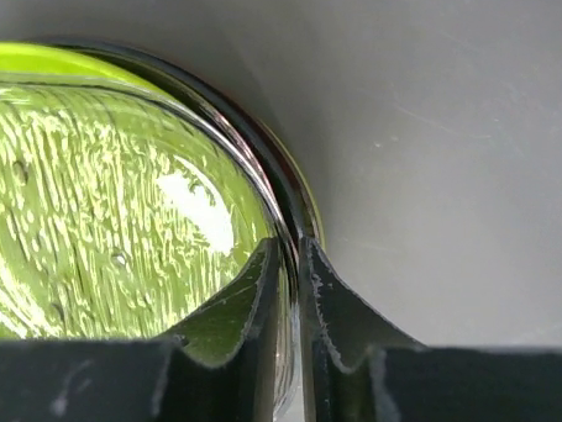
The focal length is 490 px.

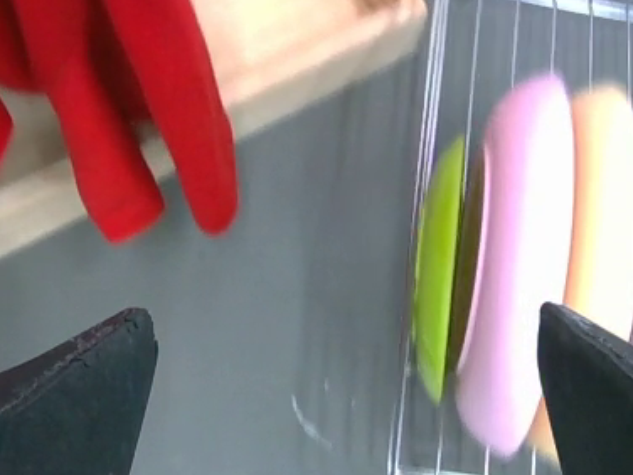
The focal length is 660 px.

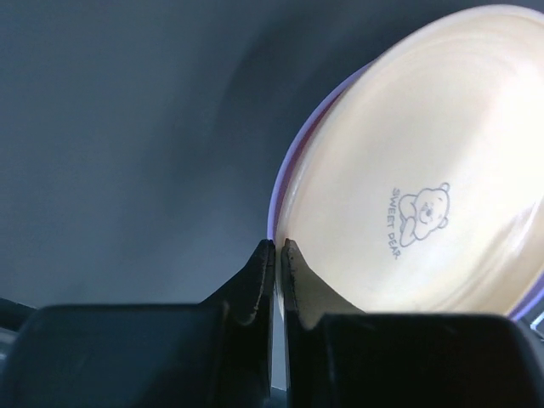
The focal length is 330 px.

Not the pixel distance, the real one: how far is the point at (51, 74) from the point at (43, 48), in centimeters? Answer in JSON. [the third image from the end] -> {"result_cm": 0.8}
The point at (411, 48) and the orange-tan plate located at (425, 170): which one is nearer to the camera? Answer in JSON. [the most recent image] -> {"result": "point at (411, 48)"}
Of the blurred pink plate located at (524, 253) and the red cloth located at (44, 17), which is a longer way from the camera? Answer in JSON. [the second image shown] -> {"result": "blurred pink plate"}
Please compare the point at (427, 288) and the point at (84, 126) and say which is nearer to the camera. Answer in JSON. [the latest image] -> {"result": "point at (84, 126)"}
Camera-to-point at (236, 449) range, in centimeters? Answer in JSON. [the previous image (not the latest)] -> {"result_cm": 42.0}
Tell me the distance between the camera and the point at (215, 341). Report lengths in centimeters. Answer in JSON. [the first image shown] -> {"result_cm": 7.6}
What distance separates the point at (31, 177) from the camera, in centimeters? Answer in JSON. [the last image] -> {"result_cm": 17.8}
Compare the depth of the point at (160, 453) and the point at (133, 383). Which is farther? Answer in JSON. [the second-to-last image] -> {"result": "point at (160, 453)"}
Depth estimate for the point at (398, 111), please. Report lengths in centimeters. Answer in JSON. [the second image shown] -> {"result_cm": 49.6}
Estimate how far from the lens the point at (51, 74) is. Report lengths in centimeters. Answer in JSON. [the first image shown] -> {"result_cm": 14.1}
